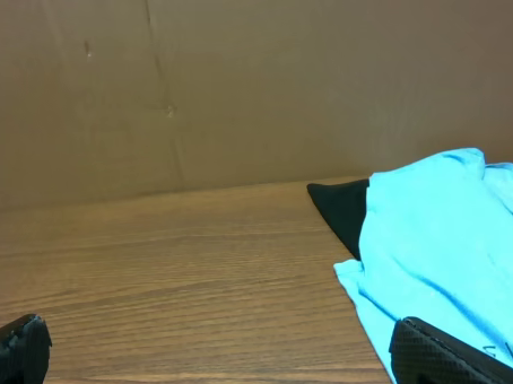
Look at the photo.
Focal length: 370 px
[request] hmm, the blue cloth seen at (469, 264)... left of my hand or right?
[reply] Right.
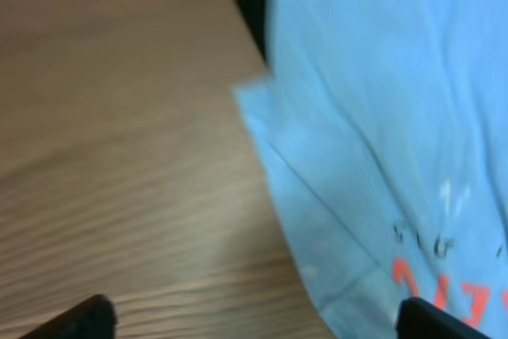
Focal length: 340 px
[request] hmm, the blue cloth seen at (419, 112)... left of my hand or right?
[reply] Right.
